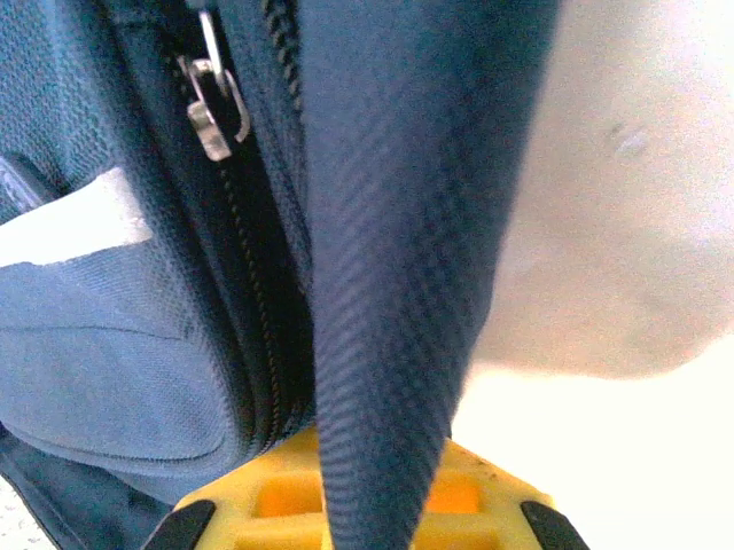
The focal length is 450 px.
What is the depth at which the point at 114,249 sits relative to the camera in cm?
7.1

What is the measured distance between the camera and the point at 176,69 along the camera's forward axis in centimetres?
6.1

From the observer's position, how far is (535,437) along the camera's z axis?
9.9cm

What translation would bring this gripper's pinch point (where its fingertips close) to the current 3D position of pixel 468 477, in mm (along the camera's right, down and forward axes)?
(15, -5, -24)

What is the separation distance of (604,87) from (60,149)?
0.272 feet

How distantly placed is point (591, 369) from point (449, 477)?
36mm

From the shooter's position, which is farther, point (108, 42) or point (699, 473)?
point (699, 473)

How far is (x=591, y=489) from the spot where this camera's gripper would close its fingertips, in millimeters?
48

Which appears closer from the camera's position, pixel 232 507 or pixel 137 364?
pixel 232 507

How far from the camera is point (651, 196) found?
6.8 cm

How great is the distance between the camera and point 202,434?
0.288ft

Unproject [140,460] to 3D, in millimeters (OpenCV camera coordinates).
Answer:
(-54, 43, 107)

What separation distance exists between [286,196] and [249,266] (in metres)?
0.014

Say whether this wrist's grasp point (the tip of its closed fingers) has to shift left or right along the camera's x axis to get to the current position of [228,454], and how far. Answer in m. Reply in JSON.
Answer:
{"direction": "left", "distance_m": 0.027}

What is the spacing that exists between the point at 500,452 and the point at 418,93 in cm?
8.8

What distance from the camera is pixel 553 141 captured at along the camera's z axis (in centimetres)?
7.3

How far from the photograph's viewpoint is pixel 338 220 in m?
0.055

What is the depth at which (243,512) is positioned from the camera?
61mm

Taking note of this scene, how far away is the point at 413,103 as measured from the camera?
0.049 meters

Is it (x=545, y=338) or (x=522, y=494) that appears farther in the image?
(x=545, y=338)

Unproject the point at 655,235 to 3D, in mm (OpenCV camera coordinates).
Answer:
(45, -7, 70)

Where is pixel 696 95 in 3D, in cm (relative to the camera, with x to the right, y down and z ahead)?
(4.5, -2.5, 6.0)

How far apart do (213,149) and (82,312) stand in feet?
0.157
